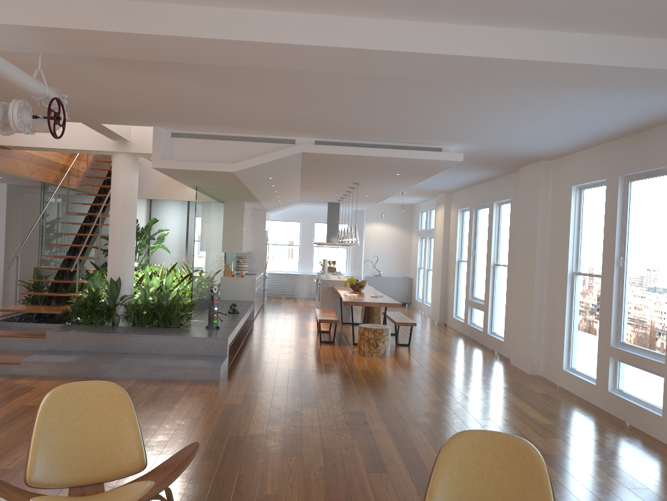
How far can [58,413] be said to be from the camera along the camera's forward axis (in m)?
2.93

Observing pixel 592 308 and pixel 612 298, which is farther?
pixel 592 308

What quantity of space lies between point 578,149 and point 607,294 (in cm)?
167

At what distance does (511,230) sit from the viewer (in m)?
8.51

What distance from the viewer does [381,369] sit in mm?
7216

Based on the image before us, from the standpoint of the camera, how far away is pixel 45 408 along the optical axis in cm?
289

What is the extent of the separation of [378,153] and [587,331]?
3004 mm

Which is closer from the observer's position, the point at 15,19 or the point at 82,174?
the point at 15,19

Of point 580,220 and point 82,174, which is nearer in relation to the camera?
point 580,220

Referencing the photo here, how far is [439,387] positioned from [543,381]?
4.81ft

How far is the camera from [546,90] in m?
4.16

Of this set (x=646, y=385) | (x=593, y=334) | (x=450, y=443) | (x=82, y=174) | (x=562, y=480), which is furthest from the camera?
(x=82, y=174)

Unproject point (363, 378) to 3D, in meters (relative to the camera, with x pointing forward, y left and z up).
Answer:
(6.67, -0.35, -1.48)

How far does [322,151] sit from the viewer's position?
20.8ft

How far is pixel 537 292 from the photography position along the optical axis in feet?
23.9

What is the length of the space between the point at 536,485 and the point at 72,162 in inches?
353

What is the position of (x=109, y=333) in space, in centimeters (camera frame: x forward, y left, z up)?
(674, 262, -97)

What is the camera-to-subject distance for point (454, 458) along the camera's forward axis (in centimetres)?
250

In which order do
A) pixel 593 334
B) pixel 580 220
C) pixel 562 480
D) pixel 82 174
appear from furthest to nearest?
1. pixel 82 174
2. pixel 580 220
3. pixel 593 334
4. pixel 562 480

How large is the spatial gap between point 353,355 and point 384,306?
0.94 meters

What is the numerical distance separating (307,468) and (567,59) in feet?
9.99

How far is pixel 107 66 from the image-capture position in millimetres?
4067

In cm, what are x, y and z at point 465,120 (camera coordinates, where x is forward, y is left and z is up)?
(523, -120, 118)
